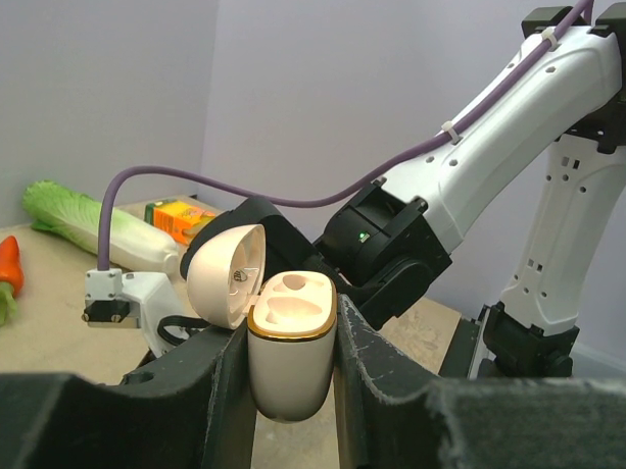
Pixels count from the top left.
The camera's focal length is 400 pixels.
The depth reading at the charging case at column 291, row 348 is 99 mm.
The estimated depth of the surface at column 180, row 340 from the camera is 289 mm.
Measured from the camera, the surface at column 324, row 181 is 856 mm away.
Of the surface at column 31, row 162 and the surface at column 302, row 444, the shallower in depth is the surface at column 302, row 444.
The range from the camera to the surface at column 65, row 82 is 664 mm.
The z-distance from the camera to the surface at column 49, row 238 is 654 mm.
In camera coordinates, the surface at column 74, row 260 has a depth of 608 mm.
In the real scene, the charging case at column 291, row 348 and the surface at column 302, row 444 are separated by 346 mm, point to point.
